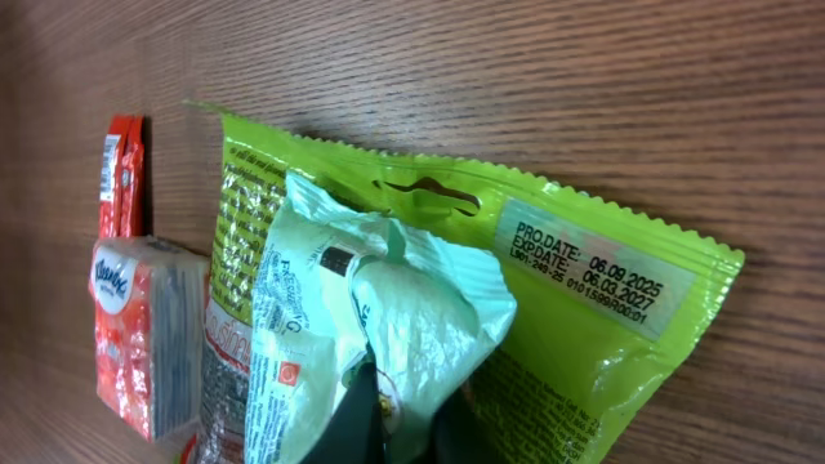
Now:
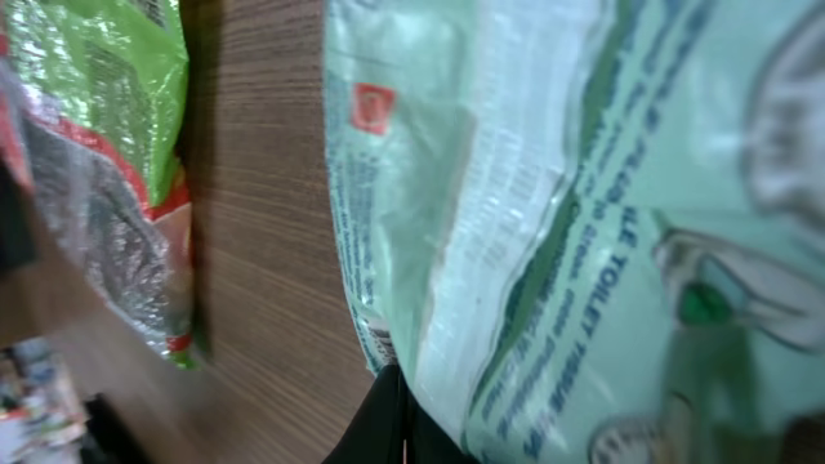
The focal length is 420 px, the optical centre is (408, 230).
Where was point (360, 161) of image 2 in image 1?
moved
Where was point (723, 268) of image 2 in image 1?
out of view
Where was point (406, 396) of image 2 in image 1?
on the gripper
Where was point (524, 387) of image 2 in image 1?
out of view
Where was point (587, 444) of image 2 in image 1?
out of view
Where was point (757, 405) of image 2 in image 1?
out of view
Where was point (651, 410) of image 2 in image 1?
out of view
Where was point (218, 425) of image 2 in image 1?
out of view
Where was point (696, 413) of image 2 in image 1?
out of view
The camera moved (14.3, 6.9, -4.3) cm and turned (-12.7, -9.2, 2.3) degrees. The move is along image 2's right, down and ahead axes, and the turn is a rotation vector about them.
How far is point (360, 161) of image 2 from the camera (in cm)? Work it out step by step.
In image 1: it moved, so can't triangulate
Estimated depth ≈ 8.8 cm
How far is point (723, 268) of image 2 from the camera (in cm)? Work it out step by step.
In image 1: out of view, so can't triangulate
Estimated depth ≈ 5.5 cm
